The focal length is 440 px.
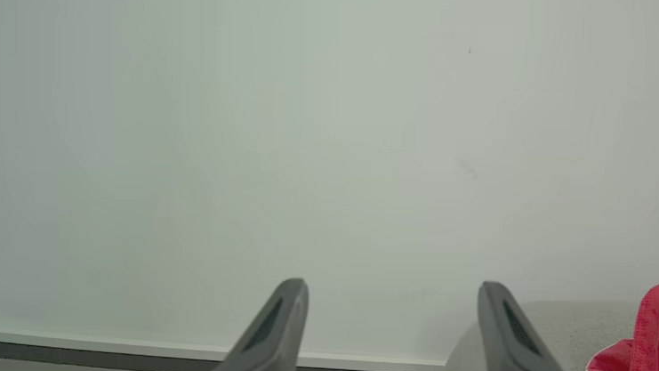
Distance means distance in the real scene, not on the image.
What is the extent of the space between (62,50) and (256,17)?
11.49 inches

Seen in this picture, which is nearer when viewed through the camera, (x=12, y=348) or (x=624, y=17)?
(x=624, y=17)

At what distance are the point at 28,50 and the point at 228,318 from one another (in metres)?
0.500

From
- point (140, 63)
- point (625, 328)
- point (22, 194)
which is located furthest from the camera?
point (22, 194)

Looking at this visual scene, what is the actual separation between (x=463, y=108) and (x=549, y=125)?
12.5cm

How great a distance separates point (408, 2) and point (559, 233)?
1.313ft

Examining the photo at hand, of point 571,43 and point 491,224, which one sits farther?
point 491,224

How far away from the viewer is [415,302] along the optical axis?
714 millimetres

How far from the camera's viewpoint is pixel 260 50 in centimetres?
66.3

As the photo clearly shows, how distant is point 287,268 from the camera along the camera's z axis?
737 mm

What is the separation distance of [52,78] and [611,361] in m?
0.810

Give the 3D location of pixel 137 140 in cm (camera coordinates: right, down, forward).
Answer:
(-28.8, -6.4, 72.9)

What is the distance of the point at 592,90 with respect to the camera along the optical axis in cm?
58.4

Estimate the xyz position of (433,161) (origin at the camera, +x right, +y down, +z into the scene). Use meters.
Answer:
(0.153, -0.037, 0.652)

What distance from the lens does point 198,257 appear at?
76.4 centimetres

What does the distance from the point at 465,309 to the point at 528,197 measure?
0.709 ft

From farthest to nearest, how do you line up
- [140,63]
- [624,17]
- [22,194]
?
1. [22,194]
2. [140,63]
3. [624,17]

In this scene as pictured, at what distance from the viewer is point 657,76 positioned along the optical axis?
562mm

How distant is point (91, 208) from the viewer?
0.776 metres

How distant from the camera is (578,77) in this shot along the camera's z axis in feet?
1.917

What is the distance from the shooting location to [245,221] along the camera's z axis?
2.403ft

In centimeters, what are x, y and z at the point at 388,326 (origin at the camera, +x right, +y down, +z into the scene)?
(9.9, 24.5, 73.3)

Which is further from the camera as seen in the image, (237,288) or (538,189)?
(237,288)
